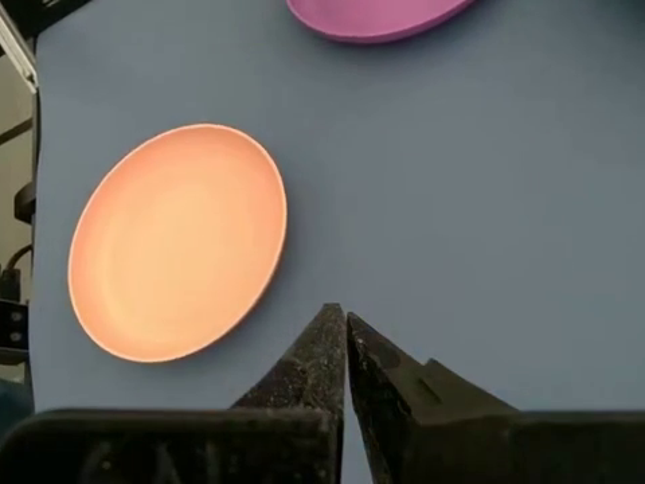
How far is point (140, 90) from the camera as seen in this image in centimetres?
43.3

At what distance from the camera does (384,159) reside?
0.32 m

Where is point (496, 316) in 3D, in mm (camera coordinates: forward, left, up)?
(263, -102, -44)

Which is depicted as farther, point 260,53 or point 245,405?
point 260,53

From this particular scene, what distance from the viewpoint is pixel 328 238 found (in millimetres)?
312

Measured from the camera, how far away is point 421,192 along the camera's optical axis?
0.30 metres

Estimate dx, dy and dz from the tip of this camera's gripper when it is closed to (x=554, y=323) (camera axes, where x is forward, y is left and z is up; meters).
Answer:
(0.144, -0.127, -0.026)

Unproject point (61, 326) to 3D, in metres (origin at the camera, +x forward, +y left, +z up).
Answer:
(0.352, 0.221, -0.071)

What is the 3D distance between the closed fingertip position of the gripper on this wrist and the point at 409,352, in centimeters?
17.4

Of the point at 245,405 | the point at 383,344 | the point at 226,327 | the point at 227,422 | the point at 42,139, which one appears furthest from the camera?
the point at 42,139

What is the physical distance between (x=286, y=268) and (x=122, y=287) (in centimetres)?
14.1

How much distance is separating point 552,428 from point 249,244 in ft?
0.97

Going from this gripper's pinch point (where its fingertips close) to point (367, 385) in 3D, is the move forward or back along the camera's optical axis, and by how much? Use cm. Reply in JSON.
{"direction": "back", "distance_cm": 2.9}

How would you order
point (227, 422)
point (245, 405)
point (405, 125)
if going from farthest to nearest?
point (405, 125) → point (245, 405) → point (227, 422)

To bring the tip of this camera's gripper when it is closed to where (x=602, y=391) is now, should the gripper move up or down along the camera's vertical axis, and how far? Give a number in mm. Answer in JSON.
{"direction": "down", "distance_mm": 59}

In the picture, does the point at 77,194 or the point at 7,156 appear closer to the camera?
the point at 77,194

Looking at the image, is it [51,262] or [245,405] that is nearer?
[245,405]

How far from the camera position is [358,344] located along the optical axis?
0.281ft

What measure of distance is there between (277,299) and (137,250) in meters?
0.14

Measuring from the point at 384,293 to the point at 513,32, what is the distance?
0.714ft

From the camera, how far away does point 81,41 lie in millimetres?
499

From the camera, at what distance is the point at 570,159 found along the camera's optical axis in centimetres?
28.5

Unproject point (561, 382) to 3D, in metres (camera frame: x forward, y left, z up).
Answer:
(0.242, -0.129, -0.076)

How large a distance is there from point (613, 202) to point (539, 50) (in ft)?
0.41

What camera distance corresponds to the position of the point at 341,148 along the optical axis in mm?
336

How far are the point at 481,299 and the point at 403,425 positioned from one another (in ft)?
0.73

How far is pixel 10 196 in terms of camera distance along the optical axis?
1746mm
